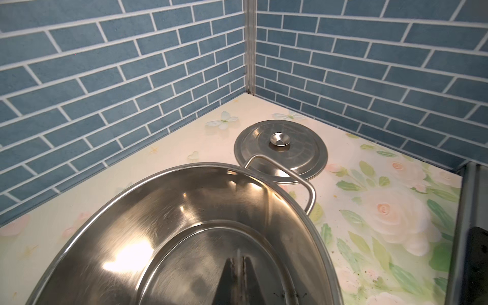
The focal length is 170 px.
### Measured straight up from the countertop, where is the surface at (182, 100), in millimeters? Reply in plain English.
It's 67 millimeters up.

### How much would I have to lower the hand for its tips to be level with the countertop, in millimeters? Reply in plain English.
I'd estimate 239 millimeters.

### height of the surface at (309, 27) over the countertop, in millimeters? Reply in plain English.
It's 227 millimeters up.

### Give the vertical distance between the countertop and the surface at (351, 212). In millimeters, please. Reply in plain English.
Its height is 0 millimeters.

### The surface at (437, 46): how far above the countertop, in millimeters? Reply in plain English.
Its height is 218 millimeters.

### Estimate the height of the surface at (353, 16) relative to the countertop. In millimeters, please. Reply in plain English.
It's 258 millimeters up.

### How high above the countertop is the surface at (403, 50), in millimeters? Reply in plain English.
Its height is 204 millimeters.

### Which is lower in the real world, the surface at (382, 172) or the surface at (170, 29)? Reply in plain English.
The surface at (382, 172) is lower.

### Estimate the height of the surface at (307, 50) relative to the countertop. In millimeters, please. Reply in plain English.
It's 172 millimeters up.

